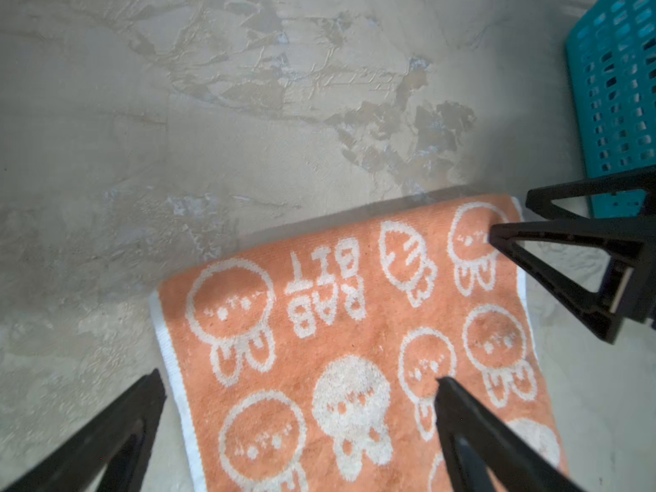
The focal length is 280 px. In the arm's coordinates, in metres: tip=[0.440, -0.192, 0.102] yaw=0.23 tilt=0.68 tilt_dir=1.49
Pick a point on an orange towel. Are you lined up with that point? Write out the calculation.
Orange towel: pixel (346, 338)
Going straight down, the gripper lands at: (263, 346)
Error right in the image ≈ 0.056 m
Error up in the image ≈ 0.001 m
Image right, in the arm's axes = (cos(yaw), sin(yaw)) = (cos(0.23), sin(0.23)) = (0.974, 0.228)
Image up, in the arm's axes = (-sin(yaw), cos(yaw)) = (-0.228, 0.974)
Move = error right * image right + error up * image up = 0.056 * (0.974, 0.228) + 0.001 * (-0.228, 0.974) = (0.054, 0.014) m
New position = tip + move = (0.440, -0.192) + (0.054, 0.014) = (0.494, -0.178) m
Distance to move = sqrt(0.054^2 + 0.014^2) = 0.056 m
Lined up (within 0.02 m)? 0.056 >= 0.02, so no
